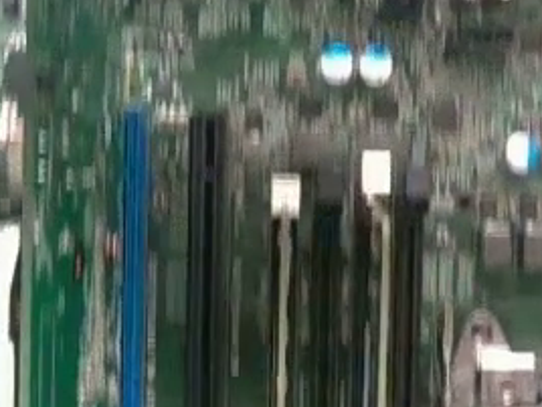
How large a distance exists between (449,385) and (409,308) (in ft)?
0.071

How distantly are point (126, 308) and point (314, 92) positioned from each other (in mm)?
69

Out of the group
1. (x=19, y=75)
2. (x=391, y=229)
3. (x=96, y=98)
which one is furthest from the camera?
(x=391, y=229)

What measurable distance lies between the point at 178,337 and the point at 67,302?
0.185ft

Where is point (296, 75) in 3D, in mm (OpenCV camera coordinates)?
(6, -32, 198)

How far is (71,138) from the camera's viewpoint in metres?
0.148

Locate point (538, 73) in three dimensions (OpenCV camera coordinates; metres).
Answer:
(0.068, -0.033, 0.196)

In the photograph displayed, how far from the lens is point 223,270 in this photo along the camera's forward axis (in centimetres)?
19.6

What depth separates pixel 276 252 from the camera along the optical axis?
0.197 m

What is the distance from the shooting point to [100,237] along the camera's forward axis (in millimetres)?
169

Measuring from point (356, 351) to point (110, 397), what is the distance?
0.058m

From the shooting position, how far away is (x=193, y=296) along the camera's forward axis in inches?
7.73

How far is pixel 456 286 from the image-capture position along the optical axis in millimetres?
199

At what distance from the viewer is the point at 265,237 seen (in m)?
0.200

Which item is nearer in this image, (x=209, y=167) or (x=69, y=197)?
(x=69, y=197)

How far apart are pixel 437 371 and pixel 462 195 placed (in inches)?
1.74

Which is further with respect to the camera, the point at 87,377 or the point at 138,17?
the point at 138,17

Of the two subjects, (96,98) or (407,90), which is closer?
(96,98)

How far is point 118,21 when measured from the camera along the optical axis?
180 mm

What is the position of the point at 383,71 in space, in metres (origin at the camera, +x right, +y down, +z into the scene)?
(0.027, -0.032, 0.189)

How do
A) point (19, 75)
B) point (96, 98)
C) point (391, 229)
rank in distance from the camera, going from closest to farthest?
1. point (19, 75)
2. point (96, 98)
3. point (391, 229)

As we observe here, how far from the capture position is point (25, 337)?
13.2cm

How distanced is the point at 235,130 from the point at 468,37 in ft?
0.203
